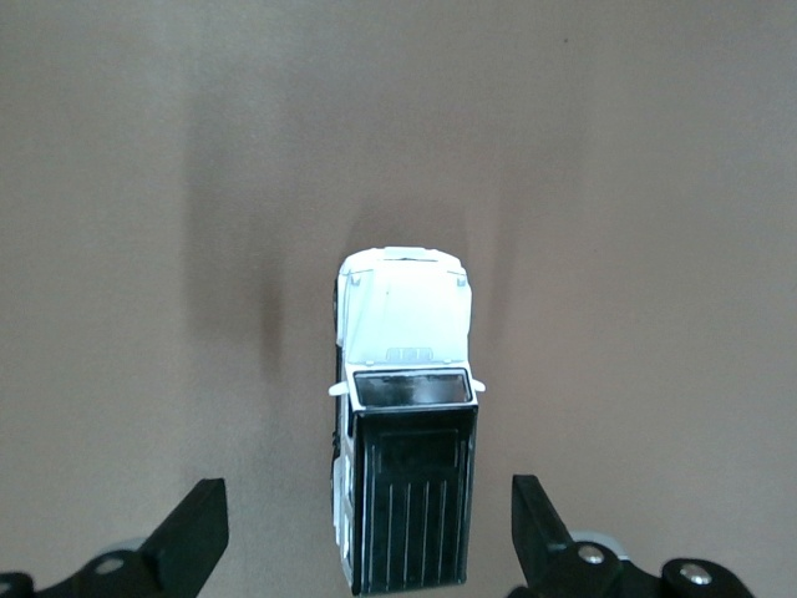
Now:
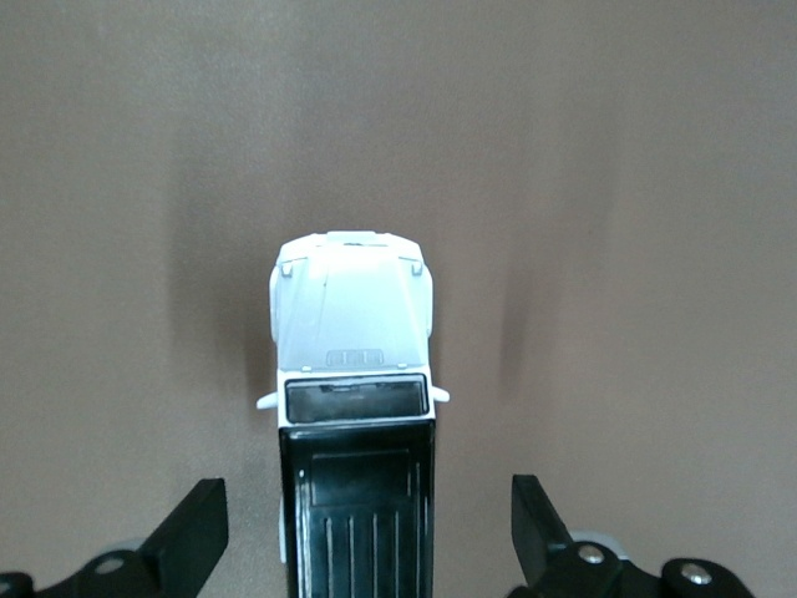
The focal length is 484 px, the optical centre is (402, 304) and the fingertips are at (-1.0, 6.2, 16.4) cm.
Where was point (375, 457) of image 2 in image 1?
[430, 435]
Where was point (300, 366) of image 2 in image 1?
[365, 361]
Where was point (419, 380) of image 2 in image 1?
[461, 373]
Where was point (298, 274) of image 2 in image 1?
[365, 283]
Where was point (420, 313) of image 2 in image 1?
[462, 318]
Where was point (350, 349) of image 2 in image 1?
[406, 347]
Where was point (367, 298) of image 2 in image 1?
[421, 304]
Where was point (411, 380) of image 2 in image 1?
[455, 373]
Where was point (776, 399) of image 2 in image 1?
[740, 395]
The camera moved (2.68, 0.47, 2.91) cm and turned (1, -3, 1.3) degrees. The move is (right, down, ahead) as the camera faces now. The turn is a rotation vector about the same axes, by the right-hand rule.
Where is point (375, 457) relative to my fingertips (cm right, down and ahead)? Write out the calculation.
Same point in image 1: (430, 435)
Lens distortion: small
Corrected for the turn = (430, 435) rotated by (-1, 3, -1.3) degrees = (459, 444)
Disparity in x = 459 - 375 = 84 px
Pixels from centre = 459 - 402 = 57 px
Depth = (focal length × move right - pixels from centre × move ahead) / disparity = (484 × 2.68 - 57 × 2.91) / 84 = (1297.12 - 165.87) / 84 = 1131.25 / 84 = 13.5 cm
Right of the camera = (x - centre x) × depth / focal length = (375 - 402) × 13.5 / 484 = -0.8 cm
Down from the camera = (y - centre y) × depth / focal length = (457 - 304) × 13.5 / 484 = 4.3 cm
From the fingertips = (right, down, depth) - fingertips = (-0.8, 4.3, 13.5) - (-1.0, 6.2, 16.4) = (0.2, -1.9, -2.9) cm
Would the fingertips close on that exact spot? no
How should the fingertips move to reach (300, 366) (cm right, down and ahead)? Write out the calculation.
Same point in image 1: (365, 361)
Lens distortion: small
Corrected for the turn = (365, 361) rotated by (-1, 3, -1.3) degrees = (392, 370)
Disparity in x = 392 - 300 = 92 px
Pixels from centre = 392 - 402 = -10 px
Depth = (focal length × move right - pixels from centre × move ahead) / disparity = (484 × 2.68 - (-10) × 2.91) / 92 = (1297.12 - (-29.1)) / 92 = 1326.22 / 92 = 14.4 cm
Right of the camera = (x - centre x) × depth / focal length = (300 - 402) × 14.4 / 484 = -3.0 cm
Down from the camera = (y - centre y) × depth / focal length = (366 - 304) × 14.4 / 484 = 1.8 cm
From the fingertips = (right, down, depth) - fingertips = (-3.0, 1.8, 14.4) - (-1.0, 6.2, 16.4) = (-2.0, -4.4, -2.0) cm
Would the fingertips close on that exact spot? no
